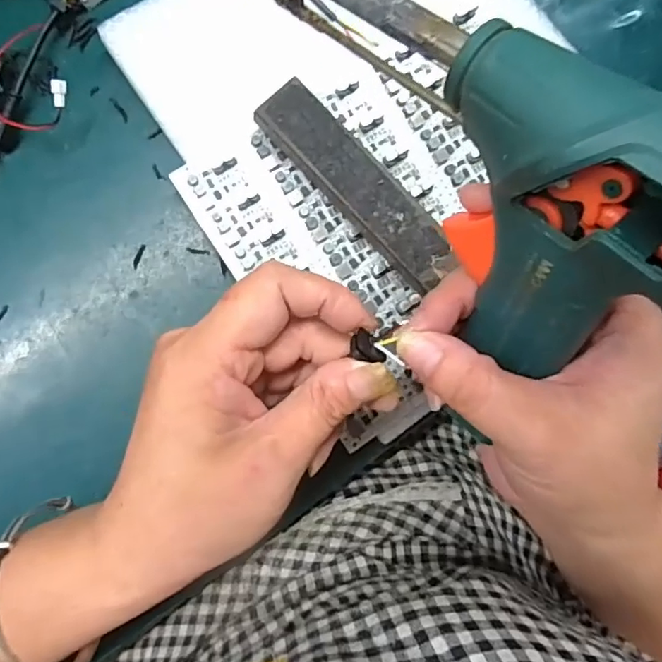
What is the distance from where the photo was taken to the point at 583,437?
0.631ft

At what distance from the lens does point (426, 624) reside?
23.0 cm

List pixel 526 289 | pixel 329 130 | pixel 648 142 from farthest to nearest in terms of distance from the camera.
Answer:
1. pixel 329 130
2. pixel 526 289
3. pixel 648 142

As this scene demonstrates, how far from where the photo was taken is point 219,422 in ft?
0.59

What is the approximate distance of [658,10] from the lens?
34.6 centimetres

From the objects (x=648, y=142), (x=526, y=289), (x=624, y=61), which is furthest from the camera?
(x=624, y=61)

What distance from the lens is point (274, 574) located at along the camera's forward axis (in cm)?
31.0

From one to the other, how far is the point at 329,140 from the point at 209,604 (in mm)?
258

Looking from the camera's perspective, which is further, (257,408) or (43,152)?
(43,152)

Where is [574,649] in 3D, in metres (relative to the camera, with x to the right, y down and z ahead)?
(0.088, 0.115, 0.227)

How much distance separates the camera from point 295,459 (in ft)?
0.62

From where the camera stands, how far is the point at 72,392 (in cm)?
29.0

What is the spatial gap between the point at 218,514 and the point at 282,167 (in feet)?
0.60

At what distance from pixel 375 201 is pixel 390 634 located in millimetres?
188

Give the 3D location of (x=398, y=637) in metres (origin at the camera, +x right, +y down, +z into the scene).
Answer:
(0.024, 0.116, 0.229)

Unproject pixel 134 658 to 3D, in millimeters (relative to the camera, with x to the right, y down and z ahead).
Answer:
(-113, 180, 320)

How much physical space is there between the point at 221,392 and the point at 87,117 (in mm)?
210

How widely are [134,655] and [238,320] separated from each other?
245mm

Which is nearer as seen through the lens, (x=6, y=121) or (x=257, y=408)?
(x=257, y=408)

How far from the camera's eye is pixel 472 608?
0.24 meters

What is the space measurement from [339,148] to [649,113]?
16.0 cm

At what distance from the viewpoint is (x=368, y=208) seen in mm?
273

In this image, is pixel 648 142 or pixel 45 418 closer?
pixel 648 142
